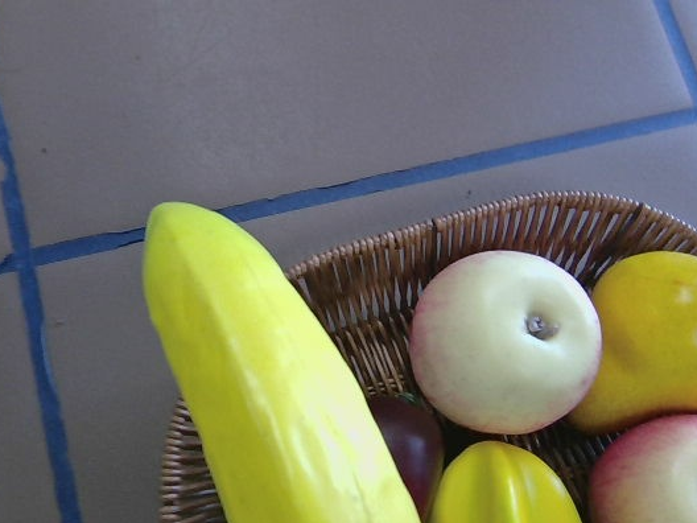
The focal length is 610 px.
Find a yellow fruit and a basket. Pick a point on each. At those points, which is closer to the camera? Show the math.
Yellow fruit: pixel (655, 342), depth ≈ 26.3 cm
Basket: pixel (379, 263), depth ≈ 29.3 cm
Depths: 26.3 < 29.3
Answer: yellow fruit
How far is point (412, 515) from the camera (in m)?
0.143
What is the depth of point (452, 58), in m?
0.360
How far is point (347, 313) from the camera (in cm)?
30.5
